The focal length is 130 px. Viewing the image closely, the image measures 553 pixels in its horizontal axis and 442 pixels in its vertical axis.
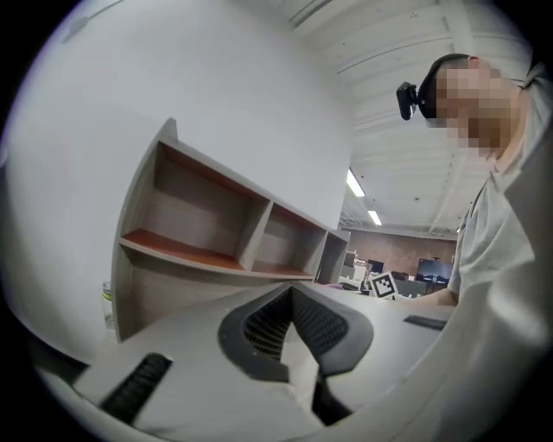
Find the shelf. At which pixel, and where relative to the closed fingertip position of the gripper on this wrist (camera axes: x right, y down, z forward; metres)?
(200, 255), offset (-0.215, 0.039, 0.187)

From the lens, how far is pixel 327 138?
720 mm

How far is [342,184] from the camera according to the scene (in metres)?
0.873

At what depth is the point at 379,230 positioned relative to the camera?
4371 millimetres

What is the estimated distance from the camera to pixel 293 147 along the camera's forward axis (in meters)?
0.554

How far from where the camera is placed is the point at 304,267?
22.07 inches

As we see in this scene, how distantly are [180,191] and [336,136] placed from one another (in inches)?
38.07

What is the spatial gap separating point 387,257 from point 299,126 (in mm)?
5468

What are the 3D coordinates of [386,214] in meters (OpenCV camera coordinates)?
(3.312, -0.144, 3.427)

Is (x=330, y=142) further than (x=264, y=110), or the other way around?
(x=330, y=142)

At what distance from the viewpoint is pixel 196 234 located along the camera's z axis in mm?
349

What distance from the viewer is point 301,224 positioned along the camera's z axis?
0.548 meters

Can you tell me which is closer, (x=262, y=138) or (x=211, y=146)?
(x=211, y=146)

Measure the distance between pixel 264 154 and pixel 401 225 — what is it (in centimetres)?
540.2

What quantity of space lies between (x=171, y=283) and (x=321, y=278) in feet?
2.402

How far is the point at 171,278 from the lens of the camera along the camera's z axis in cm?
30.3

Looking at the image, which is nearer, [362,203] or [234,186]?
[234,186]

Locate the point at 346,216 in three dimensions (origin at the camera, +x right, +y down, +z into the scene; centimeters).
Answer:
(250.8, -11.0, 463.7)
